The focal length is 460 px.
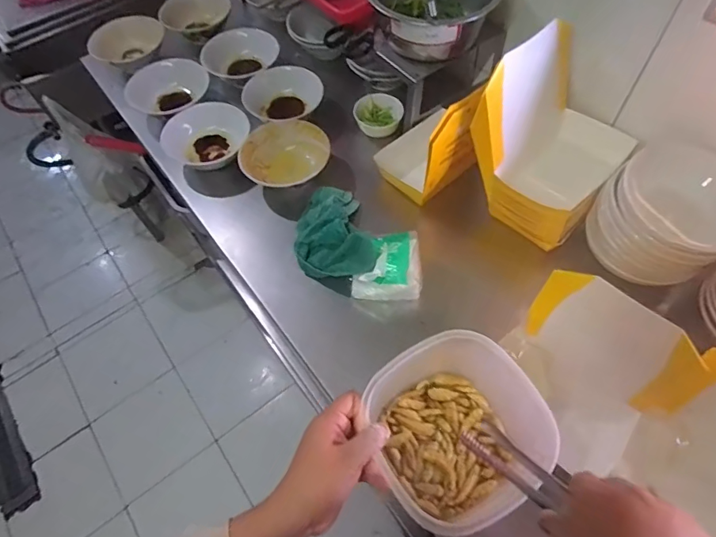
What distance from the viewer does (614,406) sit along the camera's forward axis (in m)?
0.561

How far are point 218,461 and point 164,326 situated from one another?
51.5 centimetres

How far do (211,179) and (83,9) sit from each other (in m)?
0.708

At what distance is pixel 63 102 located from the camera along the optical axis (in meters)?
1.120

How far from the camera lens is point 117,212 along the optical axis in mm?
1889

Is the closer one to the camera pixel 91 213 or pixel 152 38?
pixel 152 38

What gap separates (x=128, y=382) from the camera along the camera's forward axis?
4.919ft

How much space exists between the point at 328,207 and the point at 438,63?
30.5 centimetres

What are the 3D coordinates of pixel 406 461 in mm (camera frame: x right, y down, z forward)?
(54, 216, 513)

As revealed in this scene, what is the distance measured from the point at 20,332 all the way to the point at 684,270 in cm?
186.0

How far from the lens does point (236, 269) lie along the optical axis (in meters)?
1.247

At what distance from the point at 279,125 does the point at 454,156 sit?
0.331 metres

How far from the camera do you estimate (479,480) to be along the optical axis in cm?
51.0

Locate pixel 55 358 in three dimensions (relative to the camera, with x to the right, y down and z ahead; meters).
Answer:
(-1.013, 0.302, 1.563)

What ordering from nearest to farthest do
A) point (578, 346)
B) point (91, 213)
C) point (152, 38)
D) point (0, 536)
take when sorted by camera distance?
point (578, 346) < point (152, 38) < point (0, 536) < point (91, 213)

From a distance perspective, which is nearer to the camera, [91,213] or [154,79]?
[154,79]

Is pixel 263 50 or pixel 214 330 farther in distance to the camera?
pixel 214 330

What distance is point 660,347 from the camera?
0.485 metres

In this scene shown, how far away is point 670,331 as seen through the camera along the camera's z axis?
46.6 centimetres

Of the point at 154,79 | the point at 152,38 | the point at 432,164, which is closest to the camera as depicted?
the point at 432,164

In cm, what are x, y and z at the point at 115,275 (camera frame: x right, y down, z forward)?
(-89.7, 2.8, 172.5)

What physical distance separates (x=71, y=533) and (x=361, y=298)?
122.7 centimetres

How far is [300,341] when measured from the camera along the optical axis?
139.8 cm
